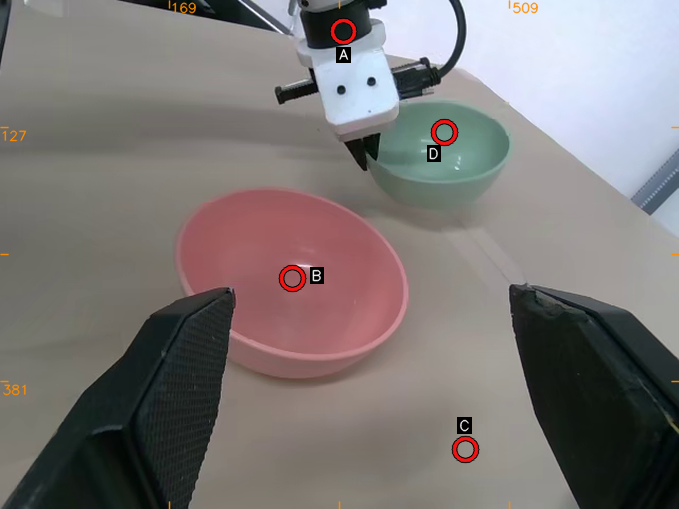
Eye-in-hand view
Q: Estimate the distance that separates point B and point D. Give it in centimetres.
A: 24.9 centimetres
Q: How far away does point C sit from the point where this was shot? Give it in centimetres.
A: 24.8 centimetres
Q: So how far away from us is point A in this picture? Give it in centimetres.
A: 27.1 centimetres
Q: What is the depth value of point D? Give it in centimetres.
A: 43.8 centimetres
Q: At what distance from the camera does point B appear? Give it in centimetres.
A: 29.8 centimetres
